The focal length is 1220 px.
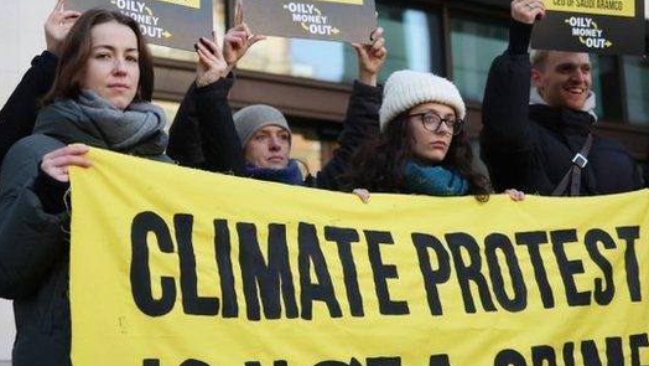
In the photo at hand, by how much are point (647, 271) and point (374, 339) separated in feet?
4.40

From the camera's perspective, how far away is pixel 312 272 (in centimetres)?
375

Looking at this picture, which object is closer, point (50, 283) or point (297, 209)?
point (50, 283)

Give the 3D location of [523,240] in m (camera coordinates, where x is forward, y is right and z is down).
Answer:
(4.35, 0.70, 0.20)

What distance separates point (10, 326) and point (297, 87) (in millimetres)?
2738

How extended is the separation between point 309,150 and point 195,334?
16.6 feet

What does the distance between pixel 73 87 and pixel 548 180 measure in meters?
1.94

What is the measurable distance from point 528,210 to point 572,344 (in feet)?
1.61

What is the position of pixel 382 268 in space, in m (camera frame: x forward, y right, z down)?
(3.92, 0.18, 0.27)

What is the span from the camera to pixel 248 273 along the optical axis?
359 centimetres

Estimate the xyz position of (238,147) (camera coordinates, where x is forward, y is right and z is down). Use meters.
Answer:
(4.09, -0.29, -0.12)

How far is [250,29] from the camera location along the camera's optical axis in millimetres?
4618

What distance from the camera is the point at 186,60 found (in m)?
7.76

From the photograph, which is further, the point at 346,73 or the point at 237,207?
the point at 346,73

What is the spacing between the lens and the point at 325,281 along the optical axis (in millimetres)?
3765

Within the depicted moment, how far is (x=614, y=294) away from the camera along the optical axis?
4.51 m

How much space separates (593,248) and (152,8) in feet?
6.03

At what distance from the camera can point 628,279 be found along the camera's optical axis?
15.0 ft

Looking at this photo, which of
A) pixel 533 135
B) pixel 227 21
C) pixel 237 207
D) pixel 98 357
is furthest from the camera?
pixel 227 21

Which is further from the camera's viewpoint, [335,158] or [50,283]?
[335,158]

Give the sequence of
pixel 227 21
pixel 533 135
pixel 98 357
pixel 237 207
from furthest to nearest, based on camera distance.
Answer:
pixel 227 21 → pixel 533 135 → pixel 237 207 → pixel 98 357

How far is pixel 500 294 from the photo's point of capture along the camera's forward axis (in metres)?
4.21

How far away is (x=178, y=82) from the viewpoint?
7.69m
